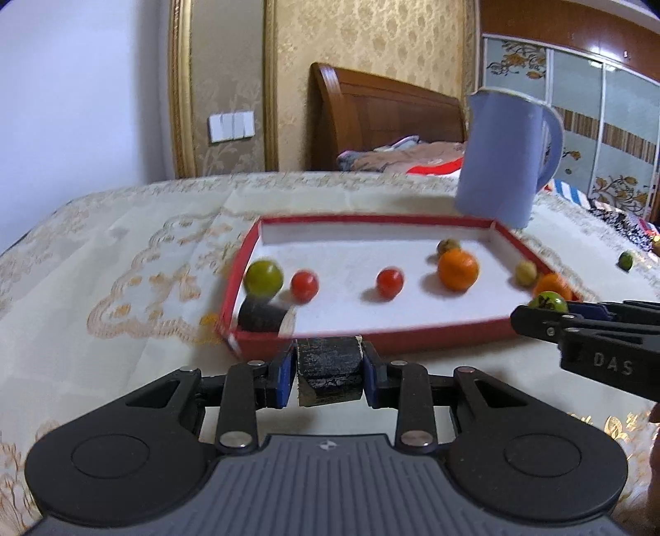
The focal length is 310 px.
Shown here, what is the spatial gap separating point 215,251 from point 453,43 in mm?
2821

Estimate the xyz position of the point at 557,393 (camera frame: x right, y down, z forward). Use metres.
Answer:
(0.180, 0.093, 0.179)

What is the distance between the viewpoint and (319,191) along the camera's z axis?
0.561m

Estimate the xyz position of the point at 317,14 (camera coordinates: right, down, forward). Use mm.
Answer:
(-41, -1142, 997)

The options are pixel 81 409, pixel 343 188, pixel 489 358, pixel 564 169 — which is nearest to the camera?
pixel 81 409

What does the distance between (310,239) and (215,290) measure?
0.133 metres

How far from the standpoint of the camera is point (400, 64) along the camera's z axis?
154.7 centimetres

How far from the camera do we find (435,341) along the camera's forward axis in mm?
216

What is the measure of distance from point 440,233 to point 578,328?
27.9 centimetres

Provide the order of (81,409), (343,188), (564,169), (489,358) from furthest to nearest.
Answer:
(564,169) > (343,188) > (489,358) > (81,409)

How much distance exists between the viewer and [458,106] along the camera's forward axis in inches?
86.96

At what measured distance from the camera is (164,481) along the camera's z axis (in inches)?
1.67

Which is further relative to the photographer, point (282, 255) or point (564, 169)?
point (564, 169)

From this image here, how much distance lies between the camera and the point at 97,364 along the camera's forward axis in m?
0.193

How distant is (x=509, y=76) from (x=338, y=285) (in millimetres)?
3774

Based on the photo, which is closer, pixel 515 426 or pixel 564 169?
pixel 515 426

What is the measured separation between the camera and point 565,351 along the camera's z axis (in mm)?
113

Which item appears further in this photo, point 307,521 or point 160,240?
point 160,240

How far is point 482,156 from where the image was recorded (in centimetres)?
44.3

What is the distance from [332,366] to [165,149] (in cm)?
98.4

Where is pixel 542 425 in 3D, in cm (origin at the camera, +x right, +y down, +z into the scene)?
(5.2, 3.7, 5.4)

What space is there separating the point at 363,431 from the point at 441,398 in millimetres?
94

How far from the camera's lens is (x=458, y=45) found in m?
2.021
